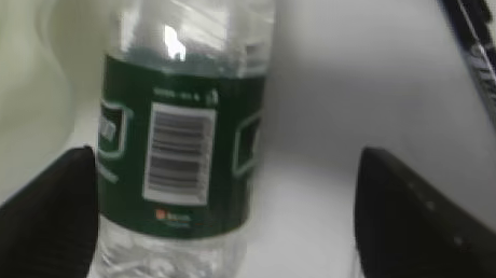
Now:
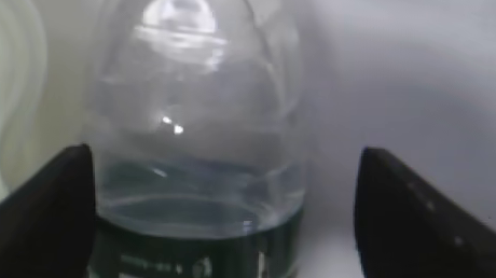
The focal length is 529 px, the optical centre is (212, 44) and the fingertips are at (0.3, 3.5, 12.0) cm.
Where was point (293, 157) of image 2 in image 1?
[261, 35]
